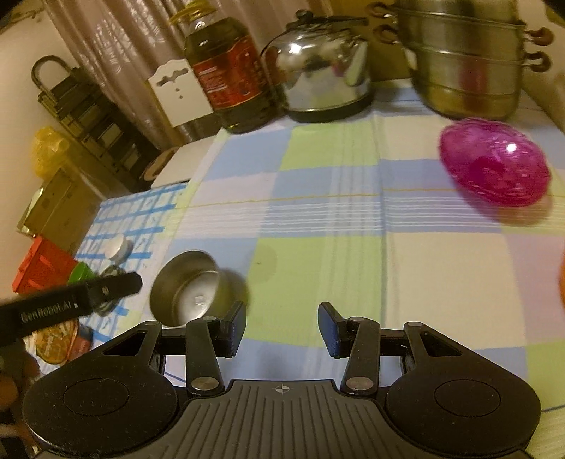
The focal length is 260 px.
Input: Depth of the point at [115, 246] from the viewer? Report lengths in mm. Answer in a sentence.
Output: The distance between the lens and the point at [115, 246] is 936 millimeters.
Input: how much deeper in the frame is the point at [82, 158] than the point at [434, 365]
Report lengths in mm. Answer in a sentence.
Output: The depth gap between the point at [434, 365] and the farther point at [82, 158] is 1364 millimeters.
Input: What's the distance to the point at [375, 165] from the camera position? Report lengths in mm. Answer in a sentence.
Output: The range from the camera to the point at [375, 165] is 394 millimeters.
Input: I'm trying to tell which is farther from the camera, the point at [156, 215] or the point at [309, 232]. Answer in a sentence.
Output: When the point at [156, 215] and the point at [309, 232] are compared by camera distance, the farther is the point at [156, 215].
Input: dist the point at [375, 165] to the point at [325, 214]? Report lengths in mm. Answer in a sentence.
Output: Taking depth into account, the point at [375, 165] and the point at [325, 214] are 126 millimeters apart.
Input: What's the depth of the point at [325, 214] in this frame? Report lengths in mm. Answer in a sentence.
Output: The point at [325, 214] sits 369 millimeters from the camera.
